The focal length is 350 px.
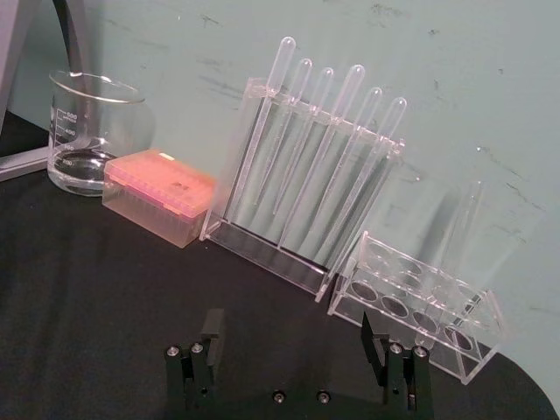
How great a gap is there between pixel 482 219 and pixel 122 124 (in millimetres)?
400

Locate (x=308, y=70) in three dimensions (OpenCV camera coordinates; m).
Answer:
(0.032, -0.147, 0.360)

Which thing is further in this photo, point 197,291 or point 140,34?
point 140,34

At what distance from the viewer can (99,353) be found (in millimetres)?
241

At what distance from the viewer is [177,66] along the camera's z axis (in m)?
0.408

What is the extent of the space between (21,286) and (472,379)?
0.425 meters

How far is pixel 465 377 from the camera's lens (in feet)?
1.112

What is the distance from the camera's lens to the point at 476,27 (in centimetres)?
30.8

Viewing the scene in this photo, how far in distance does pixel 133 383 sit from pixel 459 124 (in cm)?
36.1

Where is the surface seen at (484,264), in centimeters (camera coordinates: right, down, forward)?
(23.0, 6.1, 38.1)

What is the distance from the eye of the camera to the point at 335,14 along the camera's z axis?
33.9cm

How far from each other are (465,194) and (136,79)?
16.09 inches

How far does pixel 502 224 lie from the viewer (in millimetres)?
360

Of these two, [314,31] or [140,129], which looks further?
[140,129]

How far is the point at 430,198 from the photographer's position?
37.4cm

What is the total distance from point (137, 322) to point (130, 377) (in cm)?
4.8

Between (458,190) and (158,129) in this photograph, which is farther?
(158,129)

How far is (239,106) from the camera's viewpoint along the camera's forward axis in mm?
403

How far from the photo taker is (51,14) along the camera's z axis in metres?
0.432

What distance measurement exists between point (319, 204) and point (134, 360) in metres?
0.254

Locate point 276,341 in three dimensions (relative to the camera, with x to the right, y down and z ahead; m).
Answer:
(-0.001, 0.118, 0.308)
